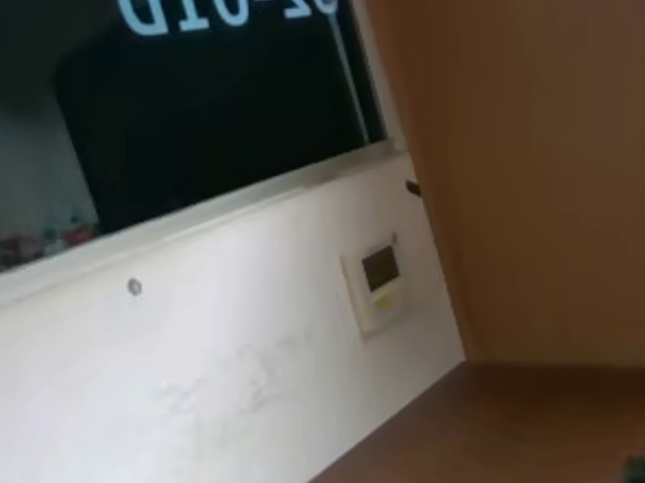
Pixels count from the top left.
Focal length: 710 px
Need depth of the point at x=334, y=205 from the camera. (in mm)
1039 mm
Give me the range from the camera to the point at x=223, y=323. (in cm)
86.2 cm
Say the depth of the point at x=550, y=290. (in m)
1.091 m
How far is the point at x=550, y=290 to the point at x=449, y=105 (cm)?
32.1 cm
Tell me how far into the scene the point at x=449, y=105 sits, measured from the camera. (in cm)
111.7 cm
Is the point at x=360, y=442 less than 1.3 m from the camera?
Yes
